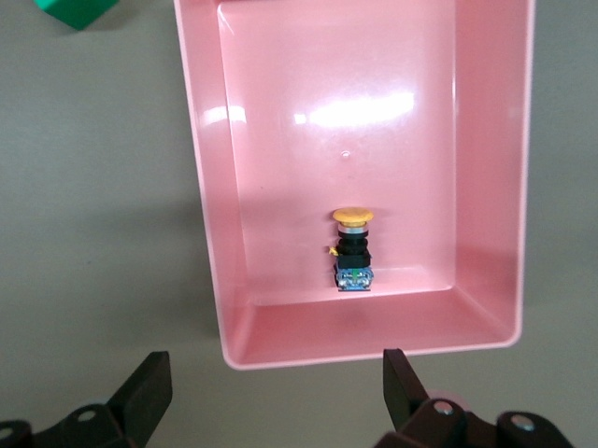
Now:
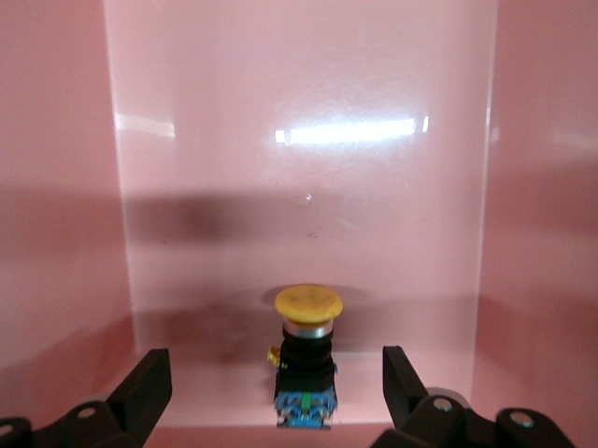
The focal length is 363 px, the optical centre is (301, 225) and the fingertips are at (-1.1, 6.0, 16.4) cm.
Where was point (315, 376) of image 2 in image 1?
[360, 257]
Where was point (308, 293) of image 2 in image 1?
[353, 209]
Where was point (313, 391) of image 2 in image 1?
[359, 267]
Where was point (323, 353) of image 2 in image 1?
[364, 243]
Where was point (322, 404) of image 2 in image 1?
[364, 275]
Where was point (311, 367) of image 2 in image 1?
[357, 252]
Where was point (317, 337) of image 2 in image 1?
[360, 232]
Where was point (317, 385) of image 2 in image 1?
[361, 263]
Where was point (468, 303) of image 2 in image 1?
[450, 214]
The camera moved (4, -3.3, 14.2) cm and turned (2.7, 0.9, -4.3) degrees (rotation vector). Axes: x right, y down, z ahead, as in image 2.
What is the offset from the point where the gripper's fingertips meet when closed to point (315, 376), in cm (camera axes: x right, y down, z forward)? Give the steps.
Same point in image 1: (360, 257)
Lens distortion: small
Without the rotation = (360, 257) rotated by (-2.7, -0.9, 4.3) degrees = (351, 278)
Disparity in y = 278 - 376 = -98 px
Pixels from centre = 278 - 225 = 53 px
Depth = (focal length * move down - pixels from centre * move ahead) / disparity = (363 * (-3.3) - 53 * 14.2) / (-98) = (-1197.9 - 752.6) / (-98) = -1950.5 / (-98) = 19.9 cm
Right of the camera = (x - centre x) * depth / focal length = (315 - 301) * 19.9 / 363 = 0.8 cm
Down from the camera = (y - centre y) * depth / focal length = (376 - 225) * 19.9 / 363 = 8.3 cm
From the fingertips = (right, down, depth) - fingertips = (0.8, 8.3, 19.9) - (-1.1, 6.0, 16.4) = (1.9, 2.3, 3.5) cm
If I closed now, would that point be between the fingertips? no
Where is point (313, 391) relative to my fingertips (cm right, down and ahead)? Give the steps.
Same point in image 1: (359, 267)
Lens distortion: small
Without the rotation = (359, 267) rotated by (-2.7, -0.9, 4.3) degrees = (350, 288)
Disparity in y = 288 - 391 = -103 px
Pixels from centre = 288 - 225 = 63 px
Depth = (focal length * move down - pixels from centre * move ahead) / disparity = (363 * (-3.3) - 63 * 14.2) / (-103) = (-1197.9 - 894.6) / (-103) = -2092.5 / (-103) = 20.3 cm
Right of the camera = (x - centre x) * depth / focal length = (313 - 301) * 20.3 / 363 = 0.7 cm
Down from the camera = (y - centre y) * depth / focal length = (391 - 225) * 20.3 / 363 = 9.3 cm
From the fingertips = (right, down, depth) - fingertips = (0.7, 9.3, 20.3) - (-1.1, 6.0, 16.4) = (1.8, 3.3, 3.9) cm
If I closed now, would that point be between the fingertips? no
